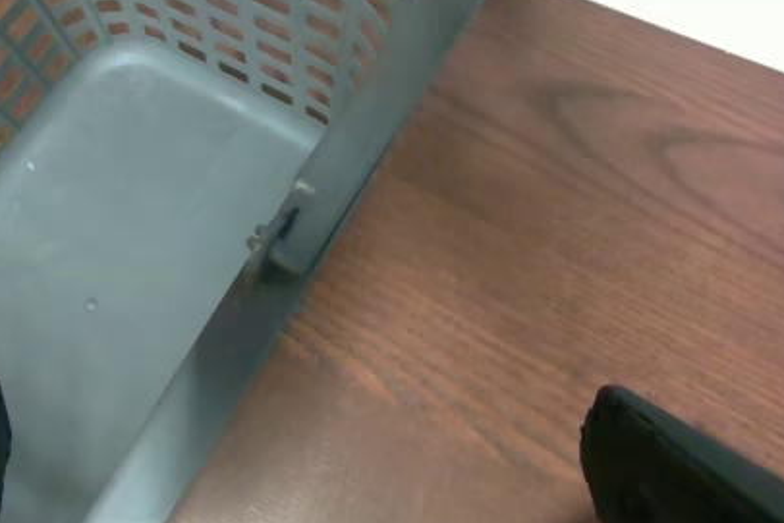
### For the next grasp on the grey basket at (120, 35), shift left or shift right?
Left, that's it.

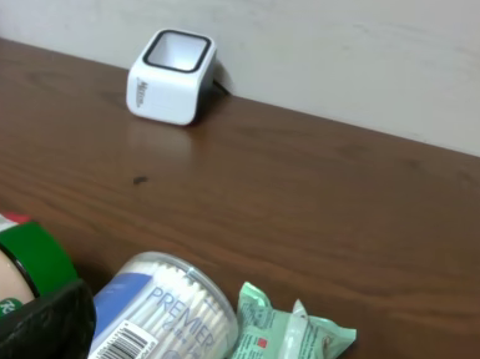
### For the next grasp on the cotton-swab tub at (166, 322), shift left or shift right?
Left, that's it.

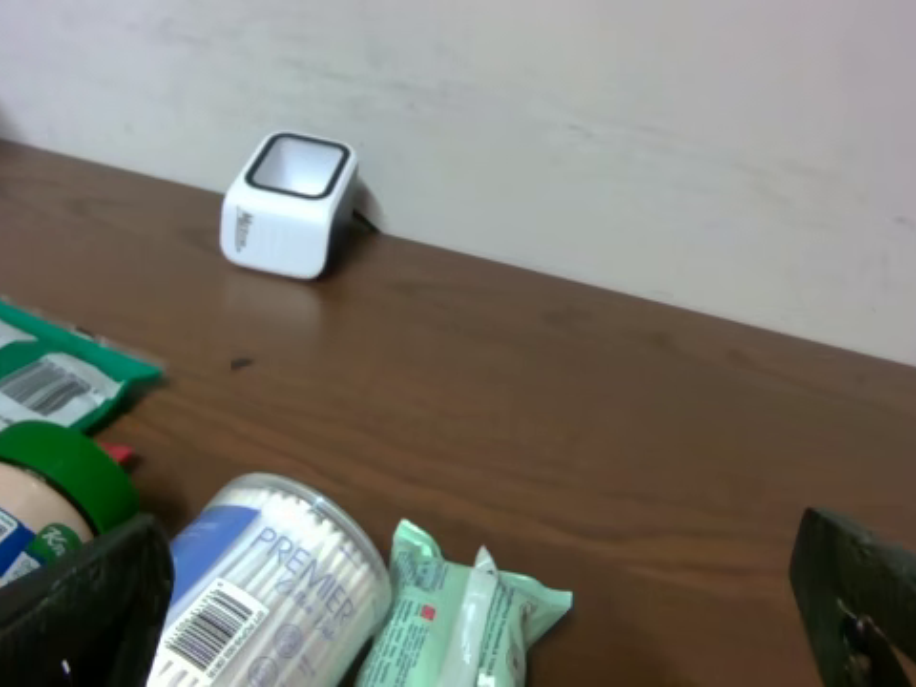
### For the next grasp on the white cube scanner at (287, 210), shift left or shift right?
Left, that's it.

